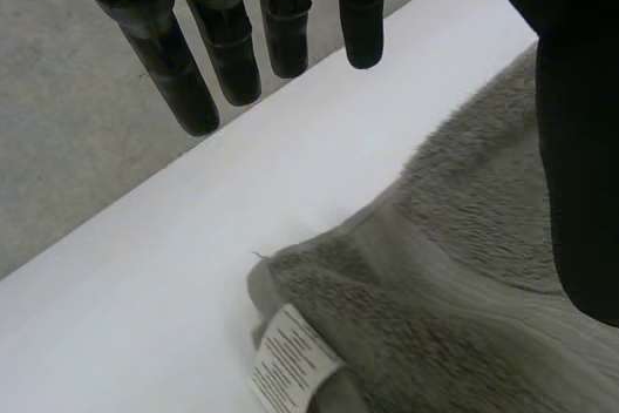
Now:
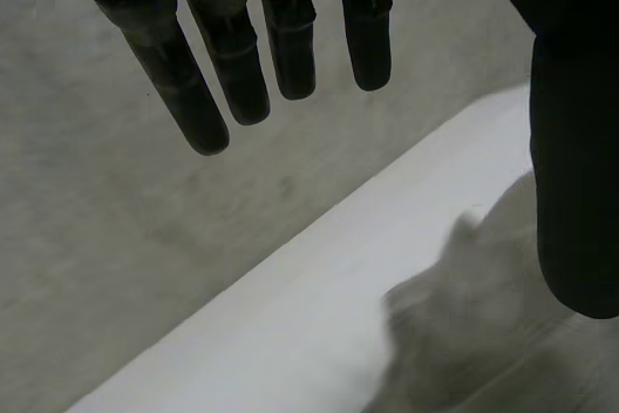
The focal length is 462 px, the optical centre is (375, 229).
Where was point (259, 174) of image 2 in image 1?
out of view
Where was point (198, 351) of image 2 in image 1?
[352, 79]
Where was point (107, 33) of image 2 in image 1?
out of view
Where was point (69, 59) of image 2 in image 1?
out of view
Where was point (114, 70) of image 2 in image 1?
out of view
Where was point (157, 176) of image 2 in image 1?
out of view
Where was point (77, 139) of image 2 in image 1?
out of view
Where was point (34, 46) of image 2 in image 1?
out of view
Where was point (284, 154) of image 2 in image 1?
out of view
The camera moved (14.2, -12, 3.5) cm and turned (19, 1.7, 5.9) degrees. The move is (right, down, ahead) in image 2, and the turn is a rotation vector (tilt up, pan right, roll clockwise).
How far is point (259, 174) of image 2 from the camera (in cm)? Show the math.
Same point in image 1: out of view, so can't triangulate
Estimated depth ≈ 68.3 cm
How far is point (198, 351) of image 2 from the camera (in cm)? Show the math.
Same point in image 1: (352, 79)
Lens distortion: small
Corrected for the turn = (352, 79) rotated by (-19, -1.7, -5.9) degrees = (333, 240)
Disparity in x = 333 − 198 = 135 px
Pixels from centre = 333 − 375 = -42 px
Depth = (focal length × move right − pixels from centre × move ahead) ÷ disparity = (462 × 14.2 − (-42) × 3.5) ÷ 135 = (6560.4 − (-147)) ÷ 135 = 6707.4 ÷ 135 = 49.7 cm
